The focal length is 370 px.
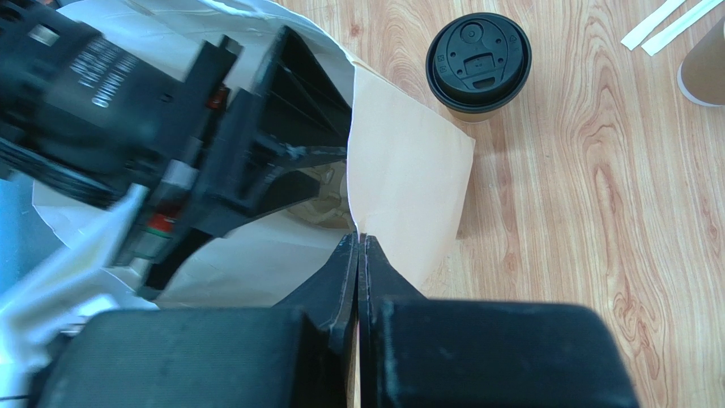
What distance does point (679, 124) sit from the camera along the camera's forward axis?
35.3cm

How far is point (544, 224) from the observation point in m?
0.379

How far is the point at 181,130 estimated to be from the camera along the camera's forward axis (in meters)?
0.135

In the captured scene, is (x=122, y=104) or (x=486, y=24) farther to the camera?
(x=486, y=24)

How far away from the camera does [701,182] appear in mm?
344

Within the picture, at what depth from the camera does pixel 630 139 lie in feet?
1.190

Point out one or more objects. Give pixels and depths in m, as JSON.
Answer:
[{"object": "worktop", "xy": [596, 212], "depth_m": 0.367}, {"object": "takeout coffee", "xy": [478, 62], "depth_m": 0.313}]

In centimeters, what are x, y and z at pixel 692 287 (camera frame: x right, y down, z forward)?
(31.5, 7.9, 34.0)

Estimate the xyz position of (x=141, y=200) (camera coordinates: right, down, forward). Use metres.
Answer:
(-0.080, -0.001, 0.134)

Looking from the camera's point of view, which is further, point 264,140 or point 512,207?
point 512,207

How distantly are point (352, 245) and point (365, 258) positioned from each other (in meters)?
0.014

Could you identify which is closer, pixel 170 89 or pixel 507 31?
pixel 170 89

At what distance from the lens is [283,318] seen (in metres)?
0.034

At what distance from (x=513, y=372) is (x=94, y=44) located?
0.537 feet

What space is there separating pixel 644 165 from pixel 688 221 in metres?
0.065

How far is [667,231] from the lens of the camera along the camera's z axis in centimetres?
34.9

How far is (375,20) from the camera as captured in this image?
446 millimetres

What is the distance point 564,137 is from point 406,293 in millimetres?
368
